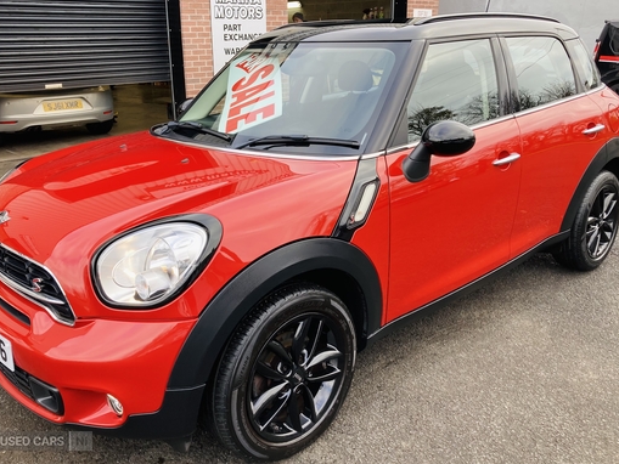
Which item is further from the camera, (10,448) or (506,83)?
(506,83)

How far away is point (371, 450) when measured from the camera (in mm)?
2388

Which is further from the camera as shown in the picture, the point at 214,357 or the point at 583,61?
the point at 583,61

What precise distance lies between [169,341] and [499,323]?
7.22 feet

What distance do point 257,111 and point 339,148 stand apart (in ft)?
1.89

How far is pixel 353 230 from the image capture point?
2.30 metres

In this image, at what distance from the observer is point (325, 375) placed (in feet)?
7.83

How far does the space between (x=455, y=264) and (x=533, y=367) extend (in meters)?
0.68

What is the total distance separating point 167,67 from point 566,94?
6.69 metres

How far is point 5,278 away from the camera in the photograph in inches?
85.7

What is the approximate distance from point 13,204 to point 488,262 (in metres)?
2.25

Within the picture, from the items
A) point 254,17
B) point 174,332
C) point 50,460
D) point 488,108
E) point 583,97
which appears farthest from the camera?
point 254,17

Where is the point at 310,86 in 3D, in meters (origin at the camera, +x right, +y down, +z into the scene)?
(0.01, -0.68, 2.79)

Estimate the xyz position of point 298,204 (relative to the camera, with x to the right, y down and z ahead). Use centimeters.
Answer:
(-4, -10, 217)

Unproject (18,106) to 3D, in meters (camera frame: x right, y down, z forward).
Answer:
(-3.74, -1.62, 7.58)

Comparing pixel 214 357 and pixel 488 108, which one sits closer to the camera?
pixel 214 357

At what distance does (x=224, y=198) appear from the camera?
2.08m

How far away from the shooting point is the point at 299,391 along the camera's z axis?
7.60 feet

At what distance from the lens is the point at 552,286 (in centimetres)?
395

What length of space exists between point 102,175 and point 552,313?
2.66 metres

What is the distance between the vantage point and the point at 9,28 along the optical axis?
23.9 feet

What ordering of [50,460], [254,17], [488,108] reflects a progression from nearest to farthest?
[50,460] < [488,108] < [254,17]

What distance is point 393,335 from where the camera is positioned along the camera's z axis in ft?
10.8
